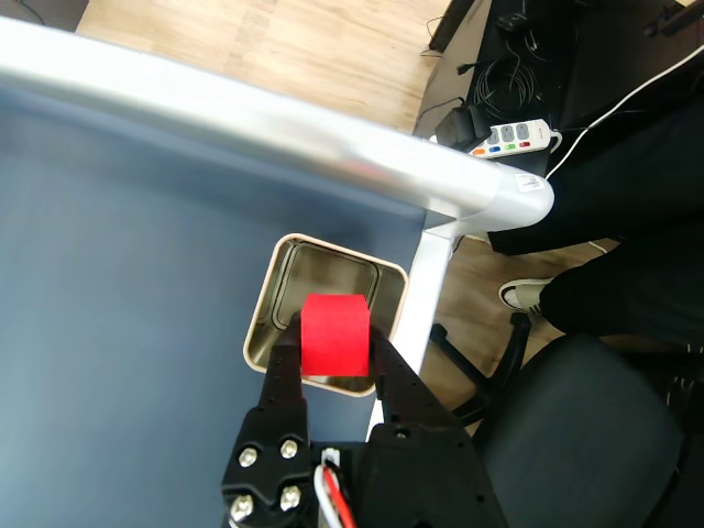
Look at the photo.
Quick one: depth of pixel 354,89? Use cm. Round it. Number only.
94
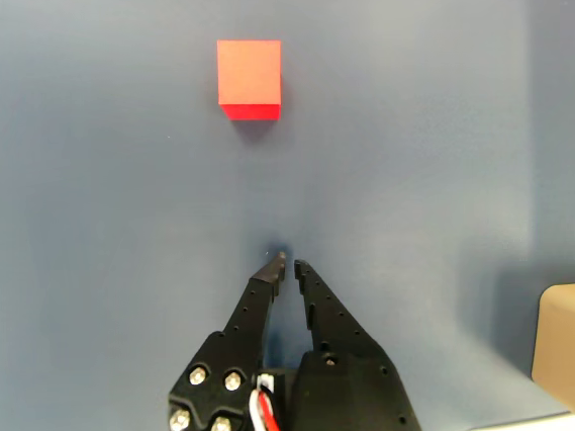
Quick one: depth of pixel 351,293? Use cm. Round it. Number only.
15
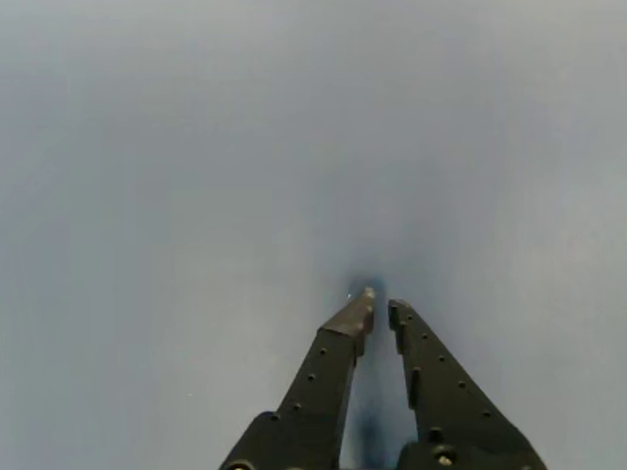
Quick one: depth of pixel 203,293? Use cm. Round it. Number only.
16
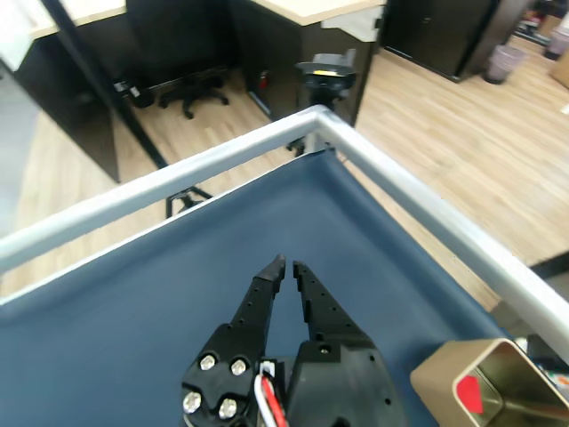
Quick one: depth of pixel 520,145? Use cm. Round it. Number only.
141
